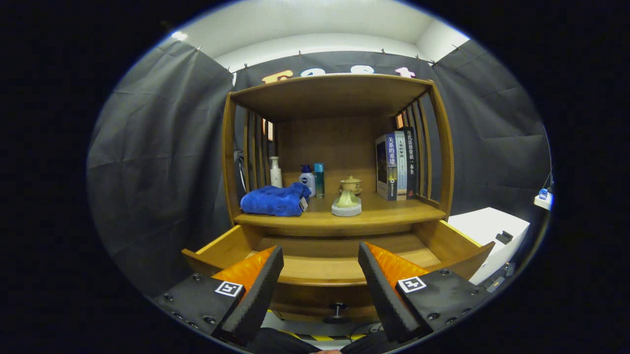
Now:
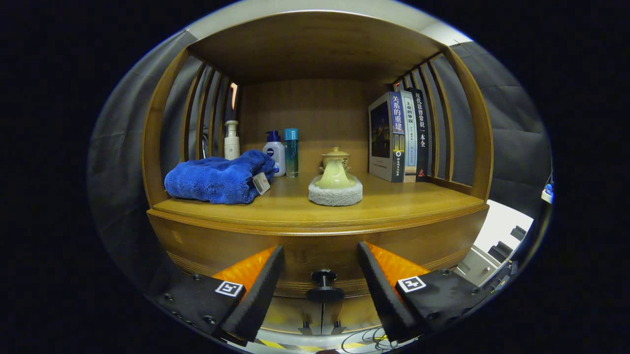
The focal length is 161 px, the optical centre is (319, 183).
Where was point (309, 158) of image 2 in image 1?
[332, 183]
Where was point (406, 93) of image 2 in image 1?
[399, 133]
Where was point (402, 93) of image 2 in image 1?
[396, 134]
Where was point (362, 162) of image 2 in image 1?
[371, 184]
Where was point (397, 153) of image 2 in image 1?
[391, 181]
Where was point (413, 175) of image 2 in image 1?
[404, 195]
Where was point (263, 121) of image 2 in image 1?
[296, 153]
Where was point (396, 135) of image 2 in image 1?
[390, 168]
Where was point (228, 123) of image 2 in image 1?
[272, 158]
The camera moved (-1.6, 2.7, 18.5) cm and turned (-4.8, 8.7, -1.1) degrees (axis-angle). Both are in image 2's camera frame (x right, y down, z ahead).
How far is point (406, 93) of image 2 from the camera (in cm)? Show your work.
In image 1: (399, 133)
Lens distortion: too large to triangulate
Depth by eye ≈ 28.3 cm
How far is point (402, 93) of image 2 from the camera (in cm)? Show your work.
In image 1: (396, 134)
Lens distortion: too large to triangulate
Depth by eye ≈ 28.3 cm
